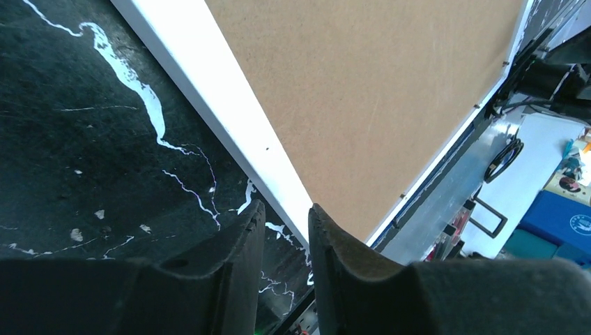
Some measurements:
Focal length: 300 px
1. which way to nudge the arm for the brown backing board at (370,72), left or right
right
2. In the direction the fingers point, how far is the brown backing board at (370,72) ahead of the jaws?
0.077 meters
